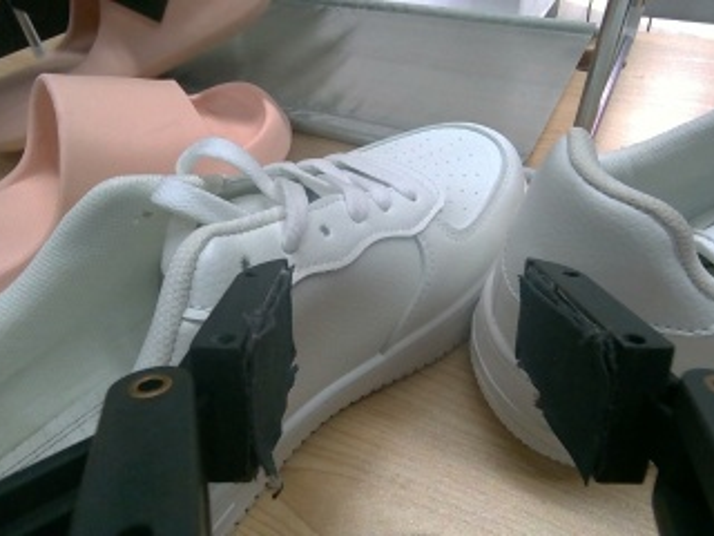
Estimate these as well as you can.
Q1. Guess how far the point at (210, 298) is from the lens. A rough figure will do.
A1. about 0.11 m

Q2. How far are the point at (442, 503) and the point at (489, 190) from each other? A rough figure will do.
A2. about 0.12 m

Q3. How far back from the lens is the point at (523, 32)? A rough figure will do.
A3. about 0.45 m

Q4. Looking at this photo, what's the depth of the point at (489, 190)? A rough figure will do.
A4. about 0.20 m

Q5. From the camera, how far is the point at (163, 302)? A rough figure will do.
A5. about 0.11 m

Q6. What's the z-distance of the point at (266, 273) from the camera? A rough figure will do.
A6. about 0.11 m

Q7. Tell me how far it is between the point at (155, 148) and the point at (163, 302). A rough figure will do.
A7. about 0.17 m

